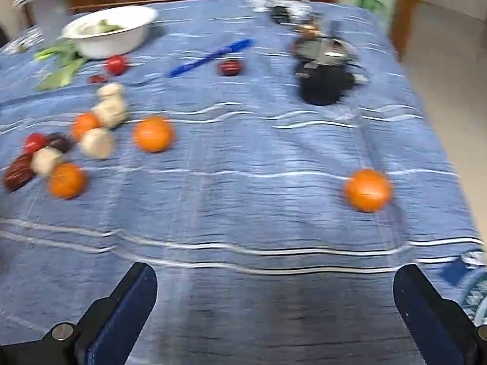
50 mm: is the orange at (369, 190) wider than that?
No
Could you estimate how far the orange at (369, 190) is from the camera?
About 223 mm.
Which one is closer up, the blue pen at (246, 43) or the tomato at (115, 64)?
Pretty sure it's the tomato.
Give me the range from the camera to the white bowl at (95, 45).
377 mm from the camera.
